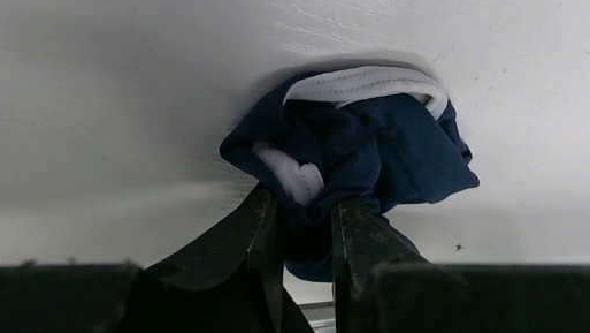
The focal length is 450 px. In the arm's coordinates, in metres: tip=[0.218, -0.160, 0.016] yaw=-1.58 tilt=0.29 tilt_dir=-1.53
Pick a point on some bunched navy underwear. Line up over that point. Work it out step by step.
Bunched navy underwear: pixel (381, 149)
Going straight down, the gripper lands at: (308, 181)
Offset right in the picture ~ 0.024 m
Offset up in the picture ~ 0.008 m
Picture right, in the arm's axes = (cos(yaw), sin(yaw)) = (cos(-1.58), sin(-1.58)) = (-0.009, -1.000)
Picture up, in the arm's axes = (-sin(yaw), cos(yaw)) = (1.000, -0.009)
Move = offset right * picture right + offset up * picture up = 0.024 * (-0.009, -1.000) + 0.008 * (1.000, -0.009) = (0.008, -0.024) m
Target = tip + move = (0.218, -0.160) + (0.008, -0.024) = (0.226, -0.184) m
Distance to move = sqrt(0.008**2 + (-0.024)**2) = 0.025 m
Lined up before moving (within 0.02 m)? 0.025 >= 0.02, so no
